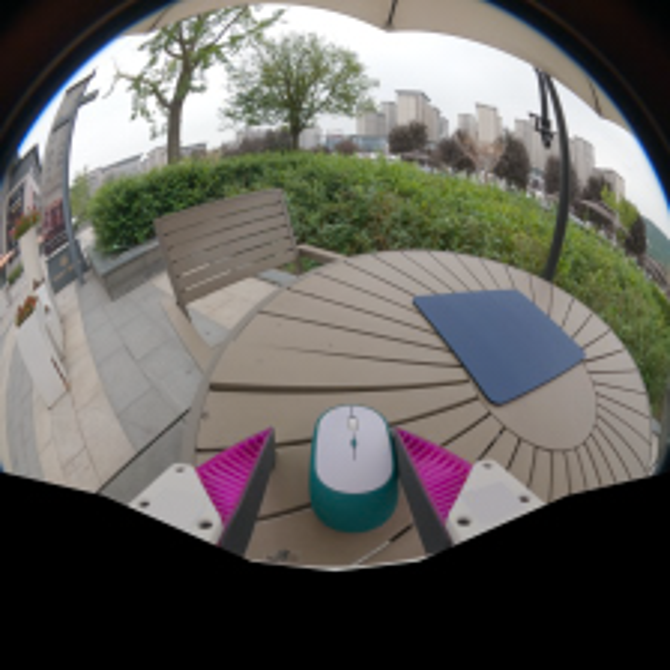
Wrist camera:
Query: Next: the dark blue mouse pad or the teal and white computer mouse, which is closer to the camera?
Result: the teal and white computer mouse
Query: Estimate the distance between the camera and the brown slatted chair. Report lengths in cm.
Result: approx. 72.0 cm
